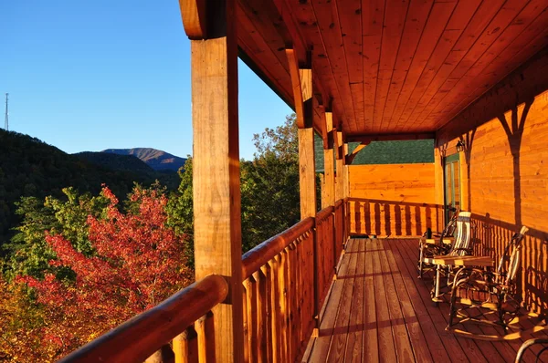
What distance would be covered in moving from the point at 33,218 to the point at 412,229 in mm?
25373

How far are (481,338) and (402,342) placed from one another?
0.66 meters

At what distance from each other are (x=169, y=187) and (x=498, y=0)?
3413 cm

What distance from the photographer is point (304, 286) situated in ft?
11.5

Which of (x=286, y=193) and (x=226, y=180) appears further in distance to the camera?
(x=286, y=193)

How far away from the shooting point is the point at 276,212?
26.7 meters

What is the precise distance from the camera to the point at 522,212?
4773 millimetres

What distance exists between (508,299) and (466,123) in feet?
10.9

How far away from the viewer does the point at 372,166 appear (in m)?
11.1

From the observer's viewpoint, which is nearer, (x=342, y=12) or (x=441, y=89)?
(x=342, y=12)

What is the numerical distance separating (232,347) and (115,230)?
60.6ft

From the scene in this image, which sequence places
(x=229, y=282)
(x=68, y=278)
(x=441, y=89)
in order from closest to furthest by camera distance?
(x=229, y=282), (x=441, y=89), (x=68, y=278)

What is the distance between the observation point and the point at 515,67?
4652 mm

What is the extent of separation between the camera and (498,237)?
570cm

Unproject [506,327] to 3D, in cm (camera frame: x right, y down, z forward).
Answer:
(208, 131, 391)

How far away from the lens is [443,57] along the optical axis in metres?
4.04

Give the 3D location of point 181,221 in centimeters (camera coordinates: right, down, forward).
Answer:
(-537, 230, 2534)

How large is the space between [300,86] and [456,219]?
4.08 metres

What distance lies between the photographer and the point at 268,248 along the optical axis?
7.51 ft

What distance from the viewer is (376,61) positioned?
164 inches

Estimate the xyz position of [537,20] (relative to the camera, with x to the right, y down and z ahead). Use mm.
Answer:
(1942, -1188, 3227)

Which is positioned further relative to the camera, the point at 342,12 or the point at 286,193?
the point at 286,193

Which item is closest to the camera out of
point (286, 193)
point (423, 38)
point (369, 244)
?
point (423, 38)
